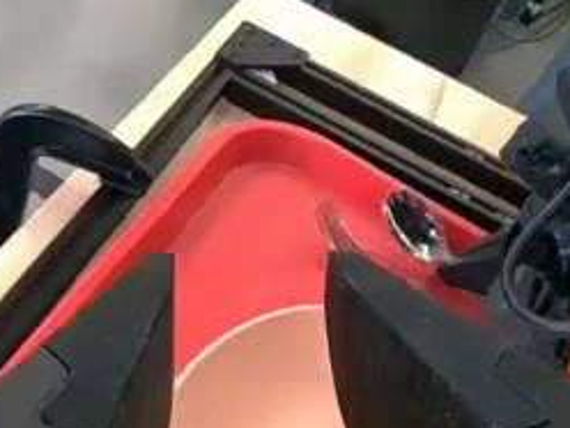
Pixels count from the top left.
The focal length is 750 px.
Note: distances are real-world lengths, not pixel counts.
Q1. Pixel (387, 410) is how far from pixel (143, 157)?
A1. 1.3 feet.

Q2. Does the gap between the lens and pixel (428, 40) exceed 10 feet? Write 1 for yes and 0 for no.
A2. 0

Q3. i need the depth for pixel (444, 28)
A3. 6.7 feet.

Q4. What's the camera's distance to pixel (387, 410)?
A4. 0.3 feet.

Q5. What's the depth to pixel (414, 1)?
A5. 6.7 feet.

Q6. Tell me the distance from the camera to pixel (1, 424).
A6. 0.2 feet.

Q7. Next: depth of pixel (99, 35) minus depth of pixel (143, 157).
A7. 4.8 feet.

